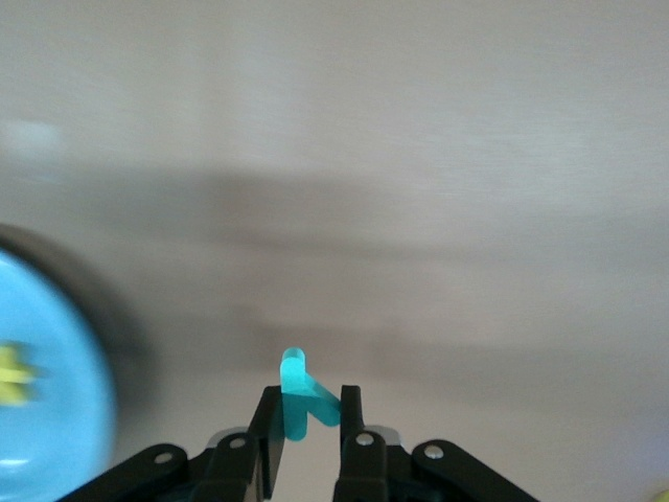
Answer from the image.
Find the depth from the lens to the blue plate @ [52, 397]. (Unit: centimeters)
23.1cm

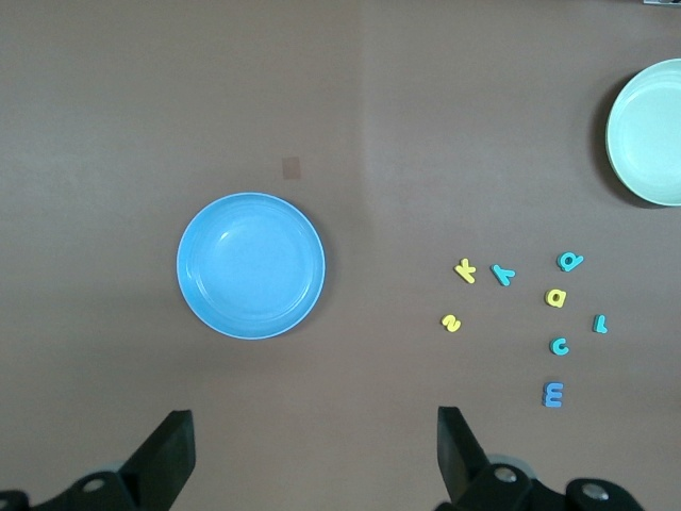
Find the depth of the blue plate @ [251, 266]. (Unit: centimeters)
57.1cm

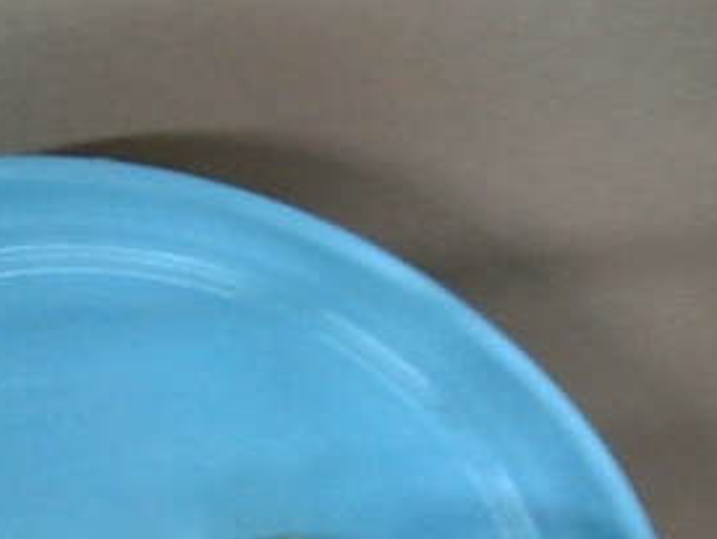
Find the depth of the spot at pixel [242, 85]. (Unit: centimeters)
15.5cm

